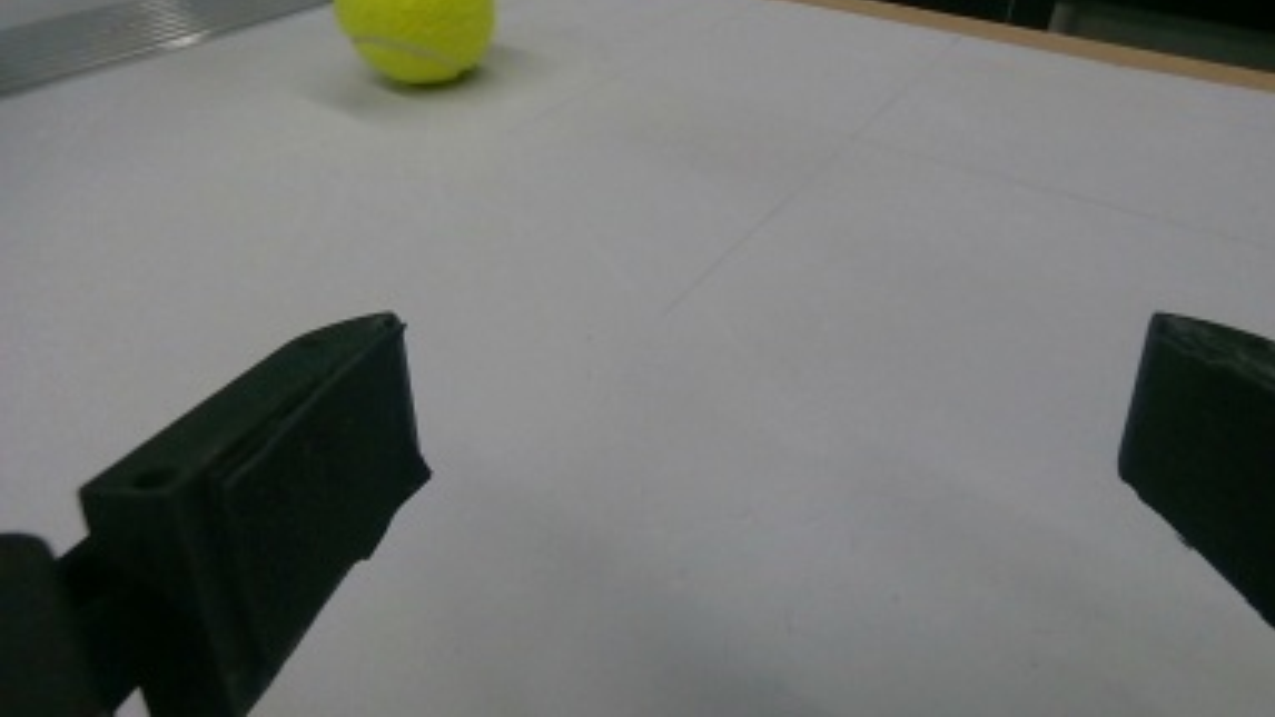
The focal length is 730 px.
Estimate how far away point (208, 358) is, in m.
0.191
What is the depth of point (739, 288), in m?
0.218
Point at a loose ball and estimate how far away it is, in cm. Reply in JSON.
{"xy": [415, 1], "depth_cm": 29.1}
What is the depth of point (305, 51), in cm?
36.0
